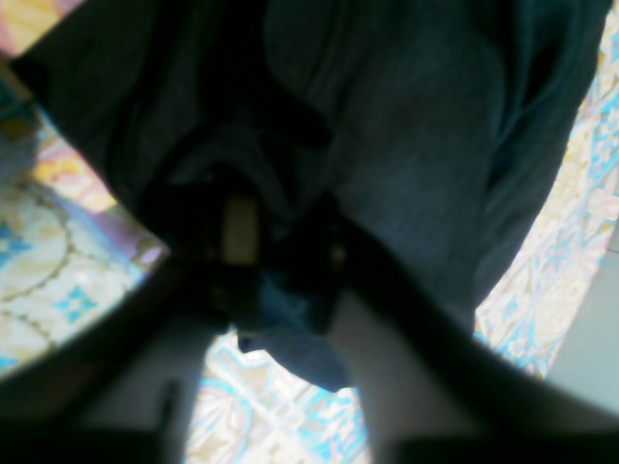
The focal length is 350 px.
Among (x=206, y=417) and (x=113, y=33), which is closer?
(x=113, y=33)

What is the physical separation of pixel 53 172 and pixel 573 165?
369mm

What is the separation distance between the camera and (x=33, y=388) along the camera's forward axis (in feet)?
0.150

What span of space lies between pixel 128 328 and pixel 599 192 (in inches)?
17.94

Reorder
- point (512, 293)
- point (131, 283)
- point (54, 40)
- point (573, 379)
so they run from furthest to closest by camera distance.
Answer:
point (573, 379), point (512, 293), point (131, 283), point (54, 40)

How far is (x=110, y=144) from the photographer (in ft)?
0.303

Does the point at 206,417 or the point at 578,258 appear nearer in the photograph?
the point at 206,417

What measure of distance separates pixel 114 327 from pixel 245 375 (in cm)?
11.4

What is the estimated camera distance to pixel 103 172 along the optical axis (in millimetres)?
94

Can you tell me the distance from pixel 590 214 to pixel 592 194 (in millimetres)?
24

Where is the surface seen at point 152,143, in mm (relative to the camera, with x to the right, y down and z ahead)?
(-44, -25, 95)

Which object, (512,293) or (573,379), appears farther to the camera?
(573,379)

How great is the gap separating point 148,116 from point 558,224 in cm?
36.1

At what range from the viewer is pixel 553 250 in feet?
1.152

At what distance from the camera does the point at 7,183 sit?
0.291 feet

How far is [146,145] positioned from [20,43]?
0.038 m

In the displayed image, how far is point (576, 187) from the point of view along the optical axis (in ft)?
1.099

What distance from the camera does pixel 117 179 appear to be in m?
0.095

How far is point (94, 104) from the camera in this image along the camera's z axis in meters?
0.087

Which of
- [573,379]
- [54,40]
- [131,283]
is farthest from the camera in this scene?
[573,379]

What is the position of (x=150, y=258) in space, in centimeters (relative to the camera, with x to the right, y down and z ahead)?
(-5.6, 0.9, 12.0)

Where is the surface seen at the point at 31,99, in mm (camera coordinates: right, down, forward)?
(-72, -34, 85)

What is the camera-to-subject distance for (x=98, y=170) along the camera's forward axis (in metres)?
0.094
